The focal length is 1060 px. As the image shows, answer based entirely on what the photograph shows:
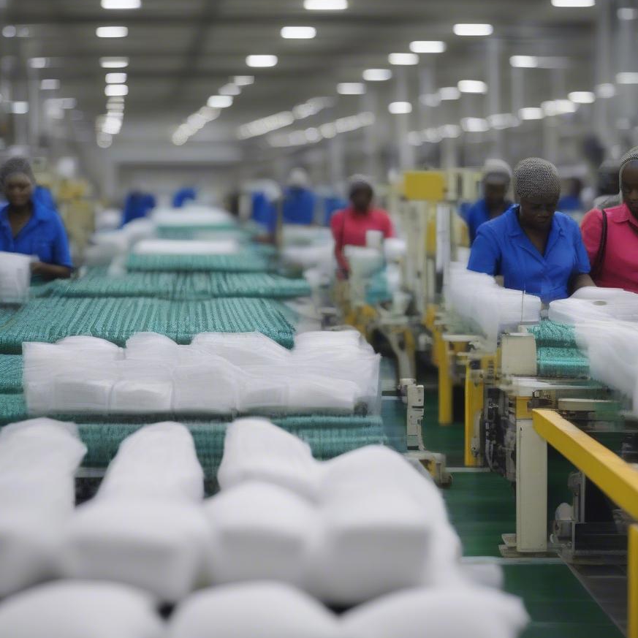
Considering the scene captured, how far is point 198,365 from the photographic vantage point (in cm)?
291

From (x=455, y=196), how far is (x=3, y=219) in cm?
279

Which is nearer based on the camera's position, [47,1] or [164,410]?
[164,410]

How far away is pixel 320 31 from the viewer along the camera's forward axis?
17.8 metres

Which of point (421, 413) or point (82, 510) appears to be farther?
point (421, 413)

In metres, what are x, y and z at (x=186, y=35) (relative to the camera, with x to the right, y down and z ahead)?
(-2.25, -4.83, 18.12)

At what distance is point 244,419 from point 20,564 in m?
0.89

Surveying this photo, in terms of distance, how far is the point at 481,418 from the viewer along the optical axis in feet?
15.8

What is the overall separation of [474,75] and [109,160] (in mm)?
22617

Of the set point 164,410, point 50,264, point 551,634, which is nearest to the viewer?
point 164,410

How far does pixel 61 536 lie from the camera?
191 centimetres

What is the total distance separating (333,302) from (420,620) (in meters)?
7.05

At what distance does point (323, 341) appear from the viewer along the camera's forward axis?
3.50m

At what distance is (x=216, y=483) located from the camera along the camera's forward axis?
102 inches

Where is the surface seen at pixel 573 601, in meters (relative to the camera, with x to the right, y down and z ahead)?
(0.91, 1.01, 3.78)

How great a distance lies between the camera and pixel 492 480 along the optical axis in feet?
17.9

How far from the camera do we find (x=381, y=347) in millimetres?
8651

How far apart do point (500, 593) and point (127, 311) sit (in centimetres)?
301

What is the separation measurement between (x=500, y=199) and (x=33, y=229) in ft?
10.2

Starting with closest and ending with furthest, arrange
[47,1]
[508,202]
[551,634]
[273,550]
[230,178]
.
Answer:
[273,550] → [551,634] → [508,202] → [47,1] → [230,178]

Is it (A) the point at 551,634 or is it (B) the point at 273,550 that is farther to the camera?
(A) the point at 551,634

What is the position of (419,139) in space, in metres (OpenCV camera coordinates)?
(2.23, -3.98, 23.71)

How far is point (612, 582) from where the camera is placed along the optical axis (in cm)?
395
